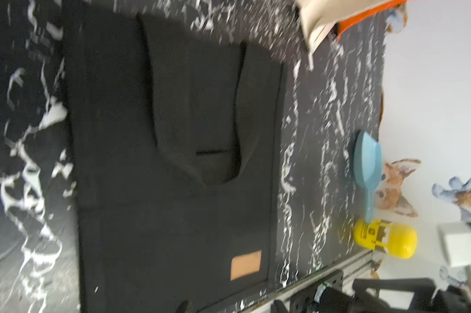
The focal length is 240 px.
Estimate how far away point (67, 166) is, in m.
0.199
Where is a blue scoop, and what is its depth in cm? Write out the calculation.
Pixel: (367, 158)
Edge pixels: (367, 133), (367, 222)
Size in pixels = 222 − 133 = 89 px
True size ≈ 20.7 cm
Depth = focal length × true size / size in pixels = 240 × 20.7 / 89 = 55.8 cm
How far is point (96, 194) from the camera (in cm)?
21.4
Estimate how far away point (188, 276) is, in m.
0.288
